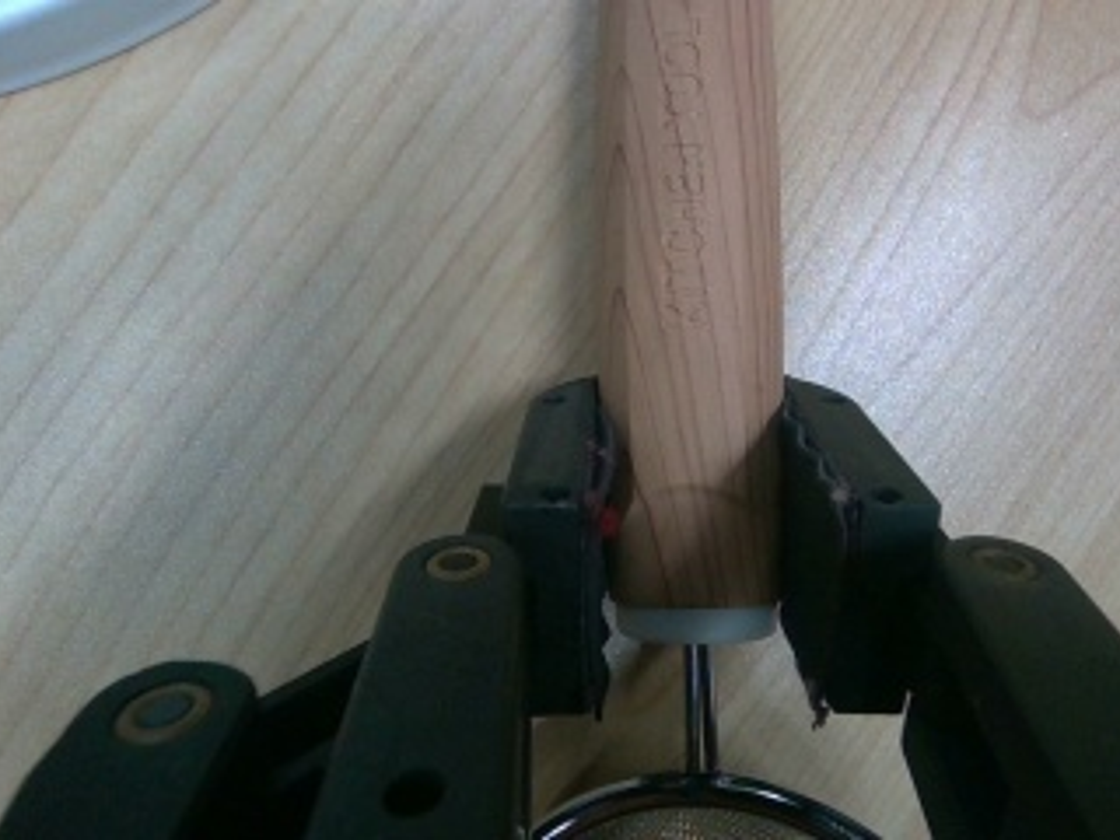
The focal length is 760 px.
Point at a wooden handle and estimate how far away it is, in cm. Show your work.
Location: (691, 194)
Opposite edges: (607, 308), (778, 308)
Size in pixels = 778 - 607 = 171 px
True size ~ 2.0 cm
Distance = focal length * true size / size in pixels = 760 * 2.0 / 171 = 8.9 cm
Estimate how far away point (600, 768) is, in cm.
11.2
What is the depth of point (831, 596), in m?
0.076
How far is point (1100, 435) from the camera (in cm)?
12.0
